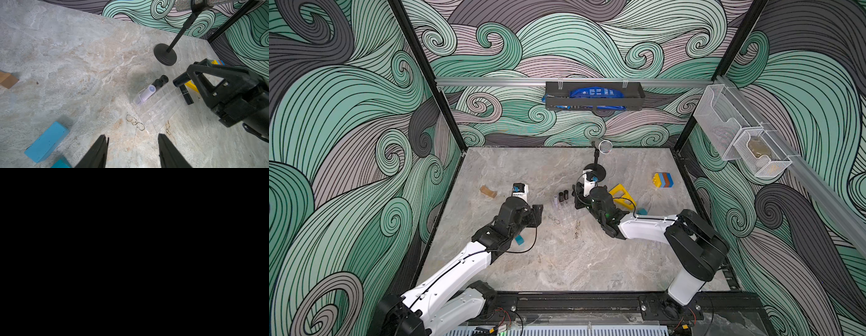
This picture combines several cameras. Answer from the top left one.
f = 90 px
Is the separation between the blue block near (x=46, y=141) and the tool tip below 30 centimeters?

yes

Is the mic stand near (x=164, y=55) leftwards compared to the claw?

no

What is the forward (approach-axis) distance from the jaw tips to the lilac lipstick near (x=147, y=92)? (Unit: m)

0.106 meters

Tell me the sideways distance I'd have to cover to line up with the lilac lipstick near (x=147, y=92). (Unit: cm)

3.0 centimeters to the right

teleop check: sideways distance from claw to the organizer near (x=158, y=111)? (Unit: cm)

8.1 centimeters to the right

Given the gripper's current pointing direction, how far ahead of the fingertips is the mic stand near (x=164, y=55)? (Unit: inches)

13.7 inches

